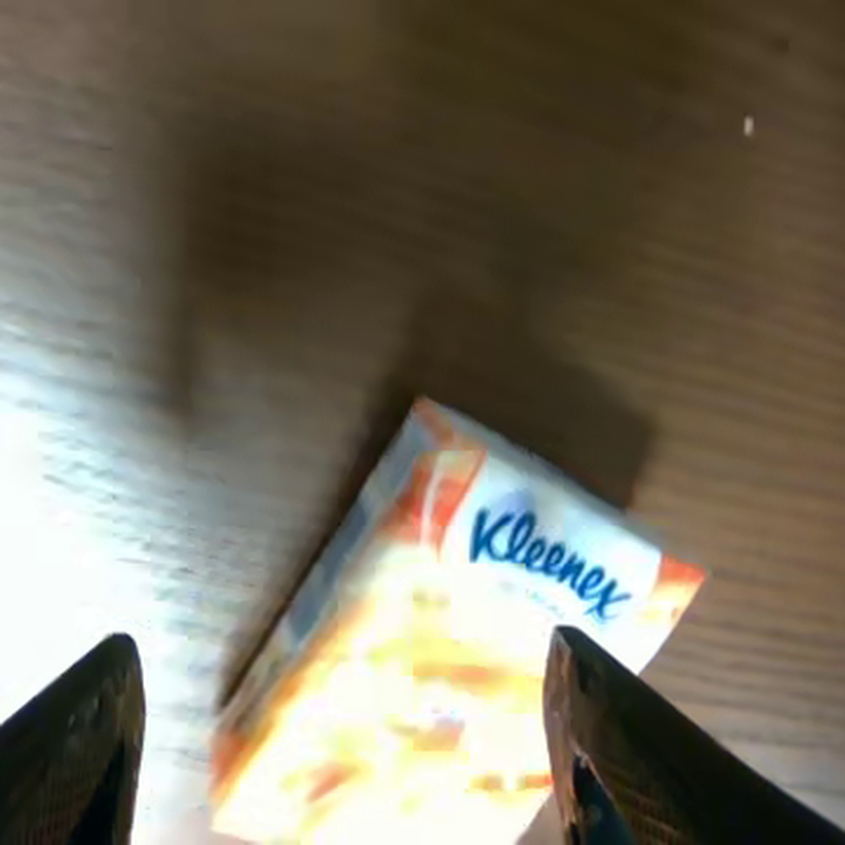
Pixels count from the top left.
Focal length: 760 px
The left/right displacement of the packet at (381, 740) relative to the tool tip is 9 millimeters to the right.
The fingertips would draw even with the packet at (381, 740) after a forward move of 24 millimeters.
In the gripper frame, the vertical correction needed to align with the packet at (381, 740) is 34 millimeters down.
